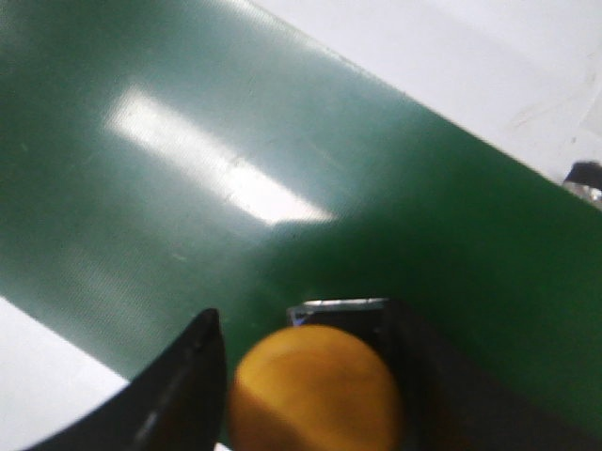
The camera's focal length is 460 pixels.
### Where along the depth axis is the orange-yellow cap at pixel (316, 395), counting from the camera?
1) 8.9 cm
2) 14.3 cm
1

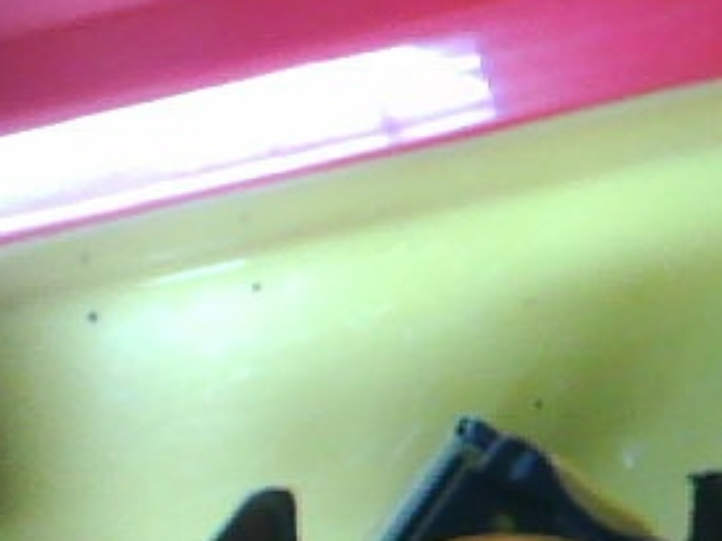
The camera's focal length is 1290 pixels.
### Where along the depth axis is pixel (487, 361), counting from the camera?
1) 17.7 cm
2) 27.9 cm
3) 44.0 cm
1

